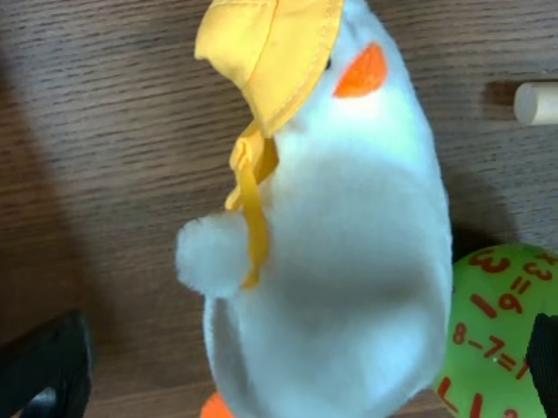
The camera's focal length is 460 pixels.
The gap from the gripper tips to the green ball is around 73 mm.
